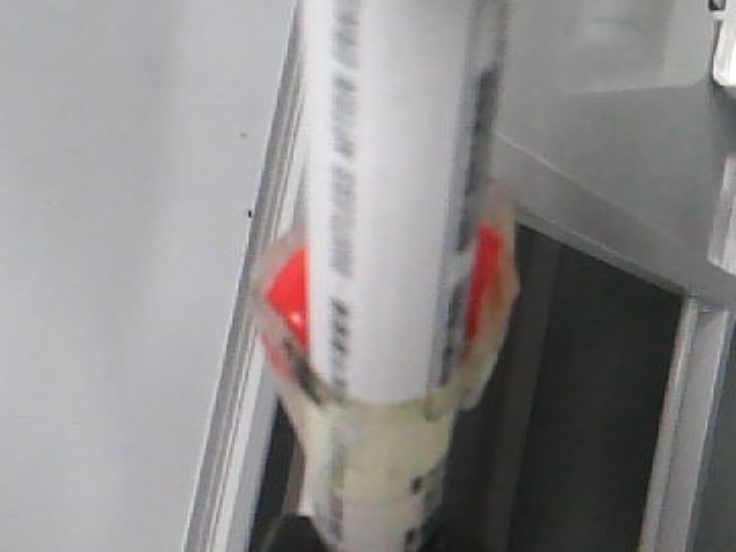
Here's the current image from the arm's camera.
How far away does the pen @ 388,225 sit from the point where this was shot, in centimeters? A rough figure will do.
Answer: Around 8 cm.
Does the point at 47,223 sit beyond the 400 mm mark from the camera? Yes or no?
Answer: No
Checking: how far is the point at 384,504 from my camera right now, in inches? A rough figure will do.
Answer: It's roughly 4 in from the lens.
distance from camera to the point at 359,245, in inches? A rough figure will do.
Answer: It's about 3 in away.
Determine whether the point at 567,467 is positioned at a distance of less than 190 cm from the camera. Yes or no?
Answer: Yes
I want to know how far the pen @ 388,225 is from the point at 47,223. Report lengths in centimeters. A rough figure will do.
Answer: Somewhere around 14 cm.
